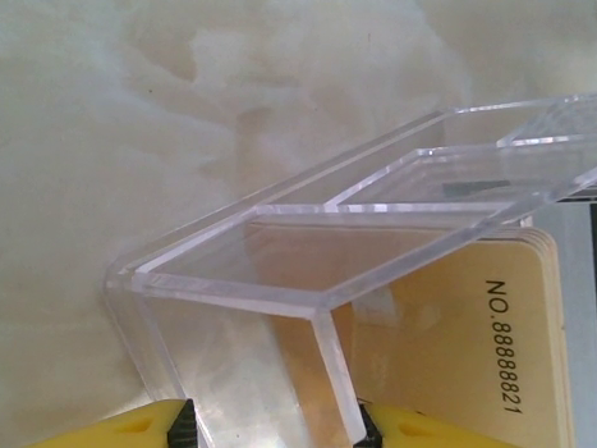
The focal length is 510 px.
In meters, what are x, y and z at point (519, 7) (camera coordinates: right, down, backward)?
(0.061, -0.060, -0.144)

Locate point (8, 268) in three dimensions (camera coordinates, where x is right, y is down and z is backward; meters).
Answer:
(-0.050, 0.008, -0.083)

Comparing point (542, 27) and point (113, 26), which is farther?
point (542, 27)

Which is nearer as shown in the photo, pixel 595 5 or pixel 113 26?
pixel 113 26

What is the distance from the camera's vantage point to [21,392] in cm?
8.7

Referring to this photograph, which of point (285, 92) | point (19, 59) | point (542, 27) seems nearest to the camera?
point (19, 59)

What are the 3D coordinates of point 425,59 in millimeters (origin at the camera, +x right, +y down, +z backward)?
(31, -41, -128)

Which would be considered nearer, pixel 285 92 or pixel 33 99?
pixel 33 99

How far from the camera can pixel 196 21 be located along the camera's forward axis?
95 millimetres

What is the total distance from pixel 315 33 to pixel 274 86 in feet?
0.050

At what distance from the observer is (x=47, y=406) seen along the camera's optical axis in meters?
0.090

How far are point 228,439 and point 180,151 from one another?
65mm

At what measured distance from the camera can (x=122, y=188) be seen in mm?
92

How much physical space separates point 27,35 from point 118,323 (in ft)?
0.173

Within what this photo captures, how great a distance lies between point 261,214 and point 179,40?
0.124ft

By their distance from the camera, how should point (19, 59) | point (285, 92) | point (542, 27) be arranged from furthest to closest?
point (542, 27) > point (285, 92) > point (19, 59)

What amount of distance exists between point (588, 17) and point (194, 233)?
5.61 inches

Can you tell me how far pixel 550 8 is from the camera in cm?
15.1

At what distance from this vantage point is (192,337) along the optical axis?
0.103m

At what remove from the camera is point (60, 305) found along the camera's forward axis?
8.8 centimetres

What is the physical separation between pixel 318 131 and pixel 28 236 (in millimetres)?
63

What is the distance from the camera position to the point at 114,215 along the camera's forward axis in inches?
3.61

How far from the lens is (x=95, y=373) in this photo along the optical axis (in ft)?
0.307
